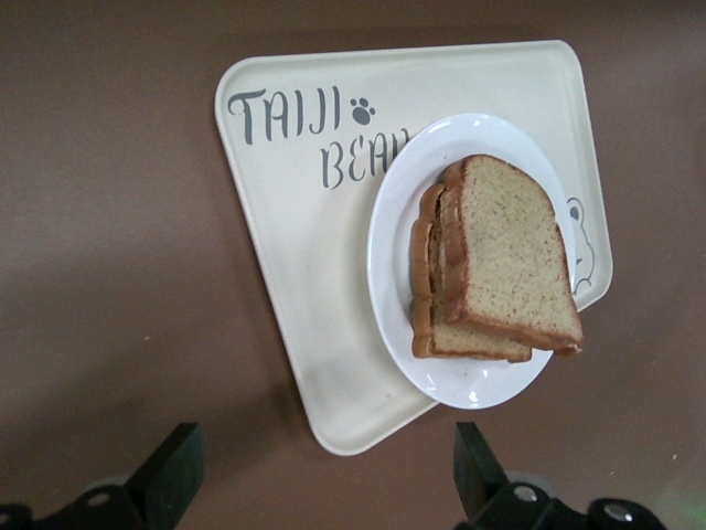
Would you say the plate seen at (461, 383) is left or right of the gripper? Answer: Right.
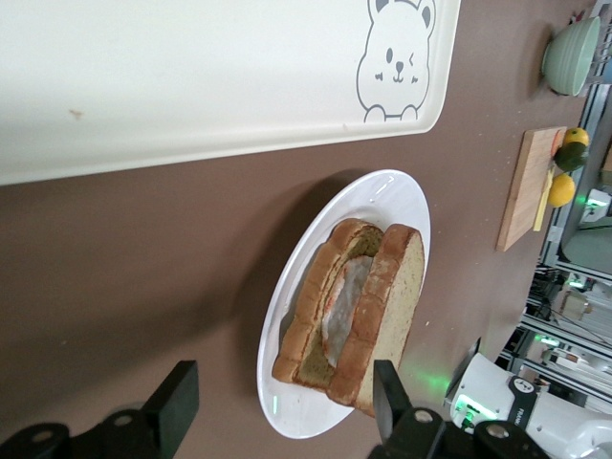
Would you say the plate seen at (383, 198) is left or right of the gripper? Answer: Right.
